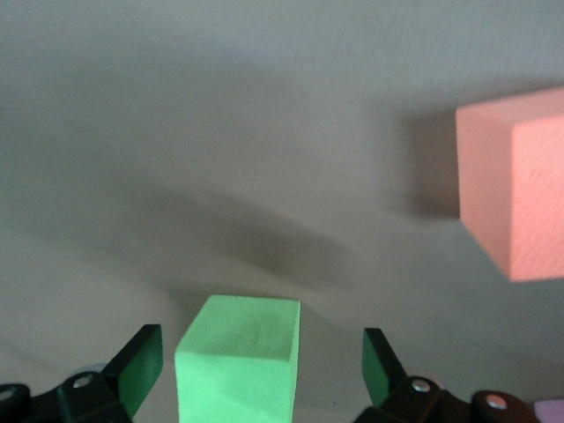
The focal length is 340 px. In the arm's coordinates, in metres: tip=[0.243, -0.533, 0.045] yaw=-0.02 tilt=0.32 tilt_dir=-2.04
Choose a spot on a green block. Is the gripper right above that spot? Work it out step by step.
Green block: at (235, 357)
Spot straight below the gripper: (263, 344)
Offset right in the picture ≈ -0.012 m
Offset up in the picture ≈ 0.000 m
Picture right, in the arm's axes = (cos(yaw), sin(yaw)) = (cos(-0.02), sin(-0.02)) = (1.000, -0.020)
Picture up, in the arm's axes = (-sin(yaw), cos(yaw)) = (0.020, 1.000)
Move = offset right × picture right + offset up × picture up = -0.012 × (1.000, -0.020) + 0.000 × (0.020, 1.000) = (-0.012, 0.000) m
Target = tip + move = (0.243, -0.533) + (-0.012, 0.000) = (0.231, -0.533) m
Length of the move = √((-0.012)² + 0.000²) = 0.012 m
Lined up (within 0.02 m)? 0.012 < 0.02, so yes
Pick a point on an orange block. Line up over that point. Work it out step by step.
Orange block: at (509, 138)
Spot straight below the gripper: (263, 344)
Offset right in the picture ≈ 0.087 m
Offset up in the picture ≈ 0.100 m
Picture right, in the arm's axes = (cos(yaw), sin(yaw)) = (cos(-0.02), sin(-0.02)) = (1.000, -0.020)
Picture up, in the arm's axes = (-sin(yaw), cos(yaw)) = (0.020, 1.000)
Move = offset right × picture right + offset up × picture up = 0.087 × (1.000, -0.020) + 0.100 × (0.020, 1.000) = (0.089, 0.098) m
Target = tip + move = (0.243, -0.533) + (0.089, 0.098) = (0.332, -0.435) m
Length of the move = √(0.089² + 0.098²) = 0.132 m
Lined up to begin with (within 0.02 m)? 0.132 ≥ 0.02, so no
